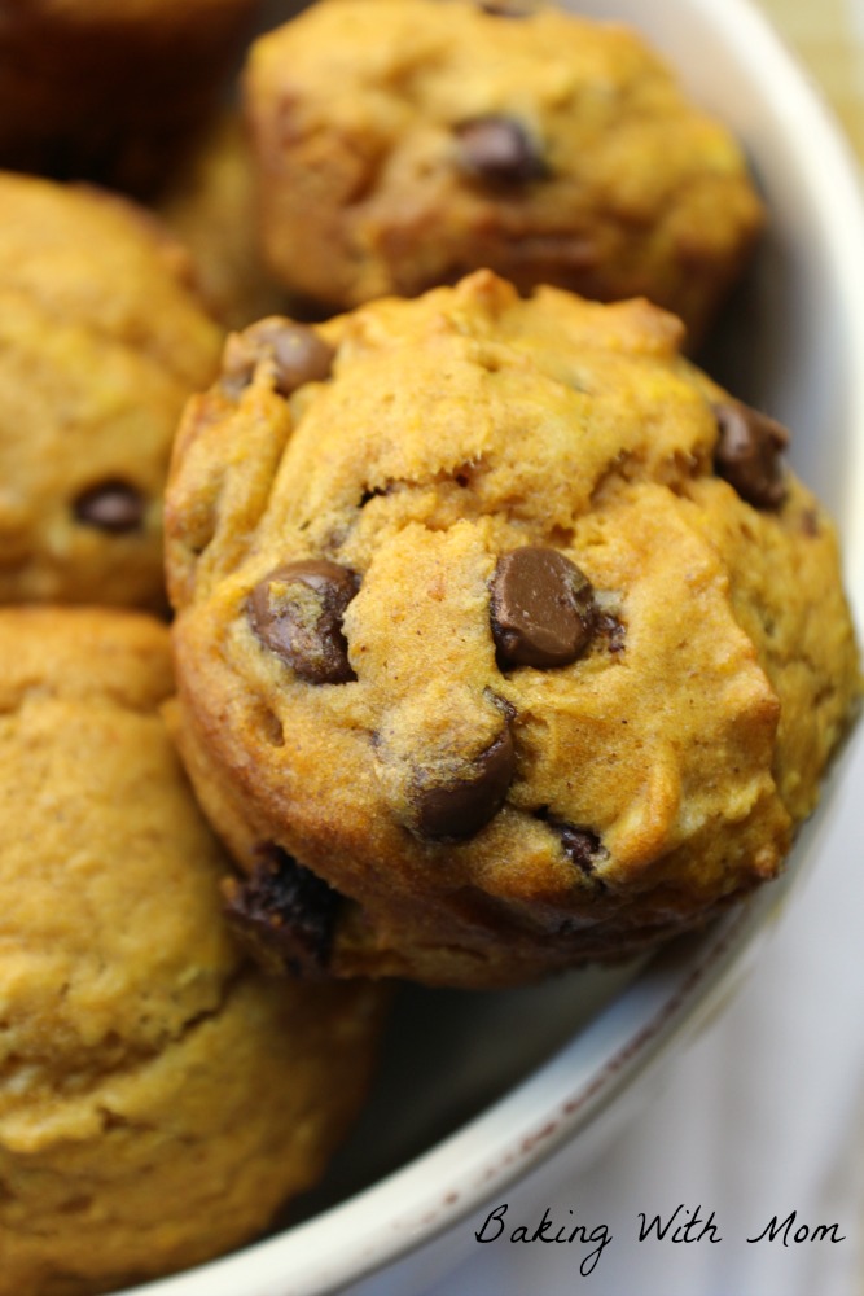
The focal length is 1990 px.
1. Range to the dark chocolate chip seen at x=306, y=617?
0.144 m
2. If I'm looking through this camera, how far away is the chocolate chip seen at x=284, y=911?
0.153 m
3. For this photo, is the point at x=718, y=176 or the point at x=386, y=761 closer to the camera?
the point at x=386, y=761
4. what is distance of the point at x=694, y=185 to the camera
0.188 m
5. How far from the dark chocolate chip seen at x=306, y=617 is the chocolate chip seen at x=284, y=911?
0.024 m
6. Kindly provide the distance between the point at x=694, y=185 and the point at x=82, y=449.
0.063 m
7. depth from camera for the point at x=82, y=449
0.178 m
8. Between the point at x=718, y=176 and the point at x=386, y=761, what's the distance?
0.077 m
